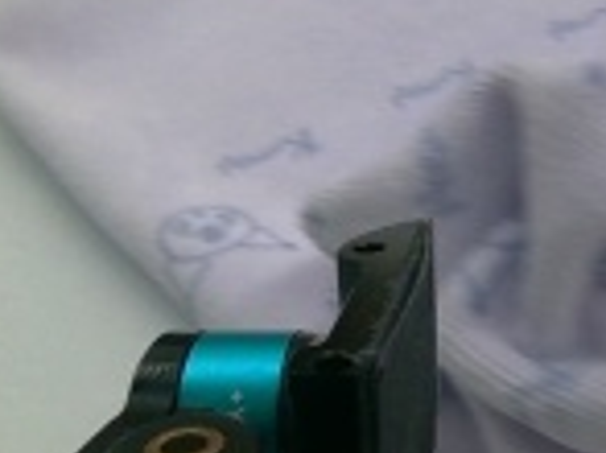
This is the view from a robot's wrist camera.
Who is nearer to the camera, the surface at (x=414, y=55) or the surface at (x=216, y=232)? The surface at (x=216, y=232)
Could you figure out which of the surface at (x=228, y=397) and the surface at (x=125, y=302) is farther away? The surface at (x=125, y=302)
Say how far the surface at (x=228, y=397) is from the surface at (x=162, y=306). 14.2cm
Quick check: how far is the surface at (x=348, y=117) from the surface at (x=125, y=302)? 7.6cm
Is the gap between the camera and the surface at (x=348, y=117) smaller than 36cm? Yes
What's the camera depth reading for the surface at (x=162, y=306)? 22.3cm
Determine whether the surface at (x=109, y=179) is located at a distance greater than 40cm from the camera. No
